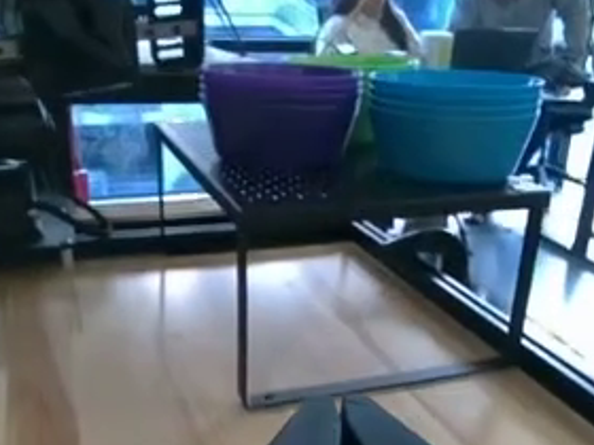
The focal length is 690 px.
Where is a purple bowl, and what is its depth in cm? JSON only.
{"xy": [281, 113], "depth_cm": 47.3}
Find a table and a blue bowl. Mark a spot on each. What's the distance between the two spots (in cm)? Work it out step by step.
Table: at (308, 196), depth ~ 43.3 cm
Blue bowl: at (457, 132), depth ~ 44.1 cm
Offset in the image plane ~ 10.4 cm
Depth offset = 44.1 - 43.3 = 0.8 cm
Straight-line distance = sqrt(offset in the image plane**2 + depth offset**2) = sqrt(10.4**2 + 0.8**2) = 10.4 cm
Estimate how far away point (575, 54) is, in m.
2.87
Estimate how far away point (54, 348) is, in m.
0.53
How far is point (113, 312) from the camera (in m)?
0.58
